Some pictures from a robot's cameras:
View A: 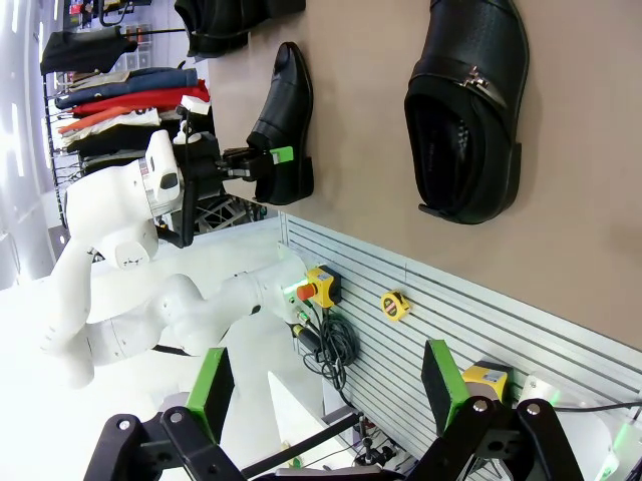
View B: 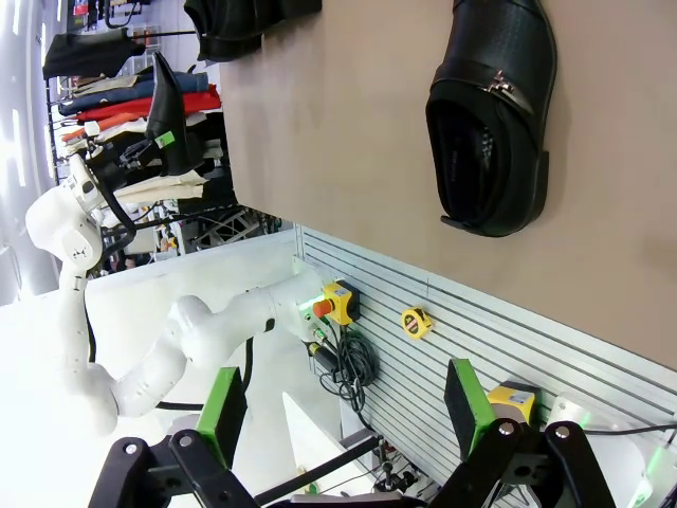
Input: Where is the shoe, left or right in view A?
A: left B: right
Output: B
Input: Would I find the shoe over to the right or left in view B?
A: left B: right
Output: B
